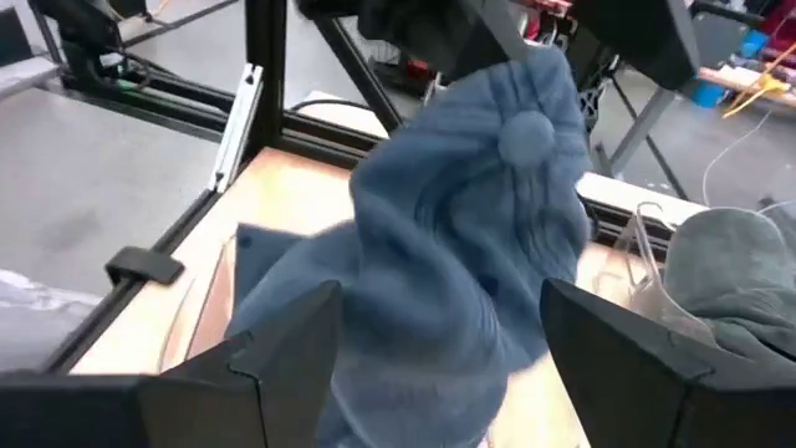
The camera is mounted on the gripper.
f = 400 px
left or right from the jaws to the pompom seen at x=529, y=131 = right
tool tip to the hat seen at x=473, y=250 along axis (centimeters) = 1.5
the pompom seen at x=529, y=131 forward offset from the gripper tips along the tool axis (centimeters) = 2.1
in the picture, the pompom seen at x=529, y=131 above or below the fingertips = above
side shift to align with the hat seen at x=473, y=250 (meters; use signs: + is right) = 0.011
